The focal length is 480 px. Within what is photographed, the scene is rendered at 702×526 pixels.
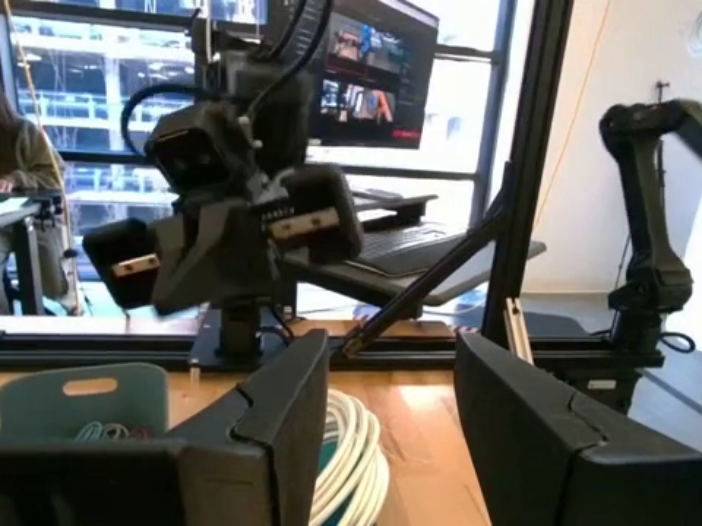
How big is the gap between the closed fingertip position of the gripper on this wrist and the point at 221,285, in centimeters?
19.5

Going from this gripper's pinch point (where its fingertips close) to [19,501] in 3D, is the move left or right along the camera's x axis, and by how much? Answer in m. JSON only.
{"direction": "left", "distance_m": 0.034}

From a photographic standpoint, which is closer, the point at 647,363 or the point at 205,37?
the point at 647,363

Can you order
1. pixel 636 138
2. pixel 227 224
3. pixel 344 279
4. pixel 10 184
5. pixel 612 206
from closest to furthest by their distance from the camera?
pixel 227 224 → pixel 636 138 → pixel 344 279 → pixel 10 184 → pixel 612 206

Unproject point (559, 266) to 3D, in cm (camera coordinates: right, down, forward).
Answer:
(149.0, 2.7, 339.5)

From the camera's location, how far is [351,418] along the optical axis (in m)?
0.354

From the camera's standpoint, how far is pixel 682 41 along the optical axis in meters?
2.930

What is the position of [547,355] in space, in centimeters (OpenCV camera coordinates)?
(29.2, 13.8, 70.2)

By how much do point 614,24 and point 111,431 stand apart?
3.395m

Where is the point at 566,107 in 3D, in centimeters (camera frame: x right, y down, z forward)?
(134.5, -97.1, 296.2)

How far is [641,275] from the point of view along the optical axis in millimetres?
698

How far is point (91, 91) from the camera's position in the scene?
2.923 metres

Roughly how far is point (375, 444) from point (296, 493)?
28.9cm

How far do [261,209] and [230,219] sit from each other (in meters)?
0.020

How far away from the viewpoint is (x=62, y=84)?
2.878 meters

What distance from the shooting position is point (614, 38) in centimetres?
287.8

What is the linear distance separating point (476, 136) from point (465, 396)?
11.652 ft

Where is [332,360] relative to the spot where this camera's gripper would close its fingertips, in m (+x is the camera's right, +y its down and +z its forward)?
(-0.034, 0.115, 0.546)

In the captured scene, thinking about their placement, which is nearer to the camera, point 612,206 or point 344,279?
point 344,279

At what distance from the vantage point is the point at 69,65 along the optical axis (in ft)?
9.373

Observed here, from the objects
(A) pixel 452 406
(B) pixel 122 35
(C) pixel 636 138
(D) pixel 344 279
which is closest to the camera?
(A) pixel 452 406

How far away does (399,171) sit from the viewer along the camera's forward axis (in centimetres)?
337.8

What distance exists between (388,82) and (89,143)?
8.356ft

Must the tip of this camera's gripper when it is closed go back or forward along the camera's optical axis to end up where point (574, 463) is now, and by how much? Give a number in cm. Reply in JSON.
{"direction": "back", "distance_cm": 5.1}

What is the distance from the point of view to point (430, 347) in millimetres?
707

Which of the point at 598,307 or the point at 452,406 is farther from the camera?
the point at 598,307

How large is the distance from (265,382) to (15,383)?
1.527ft
